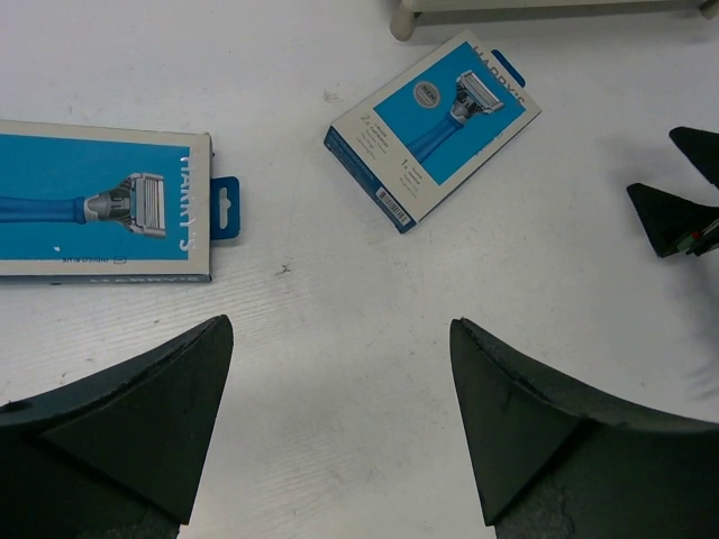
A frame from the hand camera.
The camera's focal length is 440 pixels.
State the lateral offset of the light blue pack near column 103, row 204 with respect to the gripper tips. I need it in cm. Round it. Format: JSON Positive means left.
Answer:
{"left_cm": 18}
Compute the distance along the gripper's forward axis from the finger tips to the light blue pack near column 103, row 204. I need it in cm. Round it. Format: JSON
Answer:
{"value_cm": 15}
